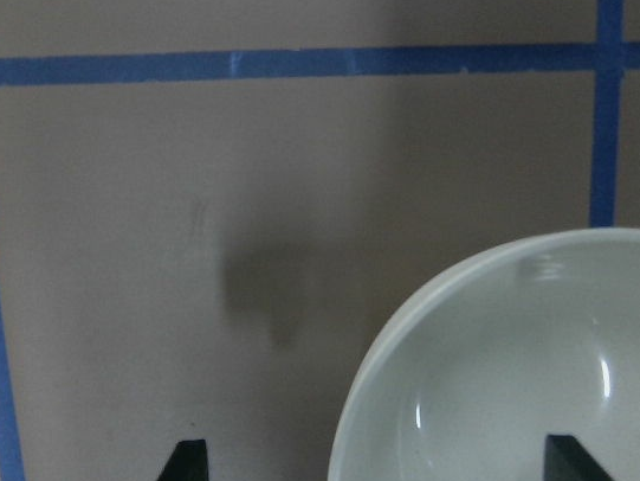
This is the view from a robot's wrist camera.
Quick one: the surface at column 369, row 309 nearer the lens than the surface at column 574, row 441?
no
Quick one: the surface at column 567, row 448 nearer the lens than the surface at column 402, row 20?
yes
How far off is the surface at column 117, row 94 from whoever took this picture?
around 19.8 cm
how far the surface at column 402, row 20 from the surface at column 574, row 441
around 14.6 cm
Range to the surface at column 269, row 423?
around 21.7 cm
